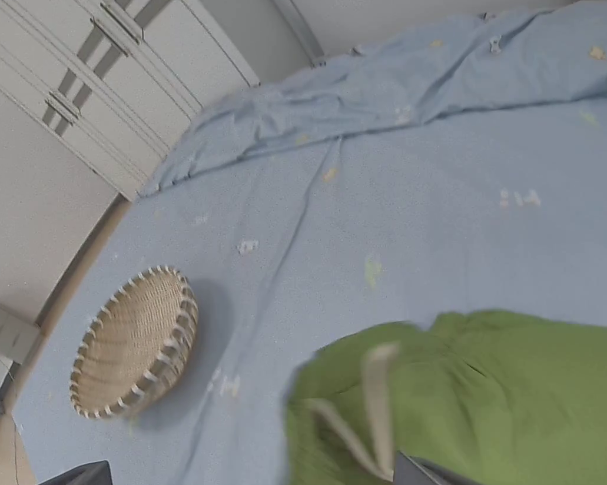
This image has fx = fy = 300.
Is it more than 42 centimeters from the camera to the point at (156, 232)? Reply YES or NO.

YES

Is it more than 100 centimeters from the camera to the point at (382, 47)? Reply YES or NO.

NO

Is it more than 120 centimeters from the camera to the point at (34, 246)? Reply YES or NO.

YES

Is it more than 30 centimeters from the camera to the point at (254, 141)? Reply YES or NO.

YES

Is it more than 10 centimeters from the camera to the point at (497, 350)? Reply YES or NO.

YES

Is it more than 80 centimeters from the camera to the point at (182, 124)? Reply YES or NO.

YES

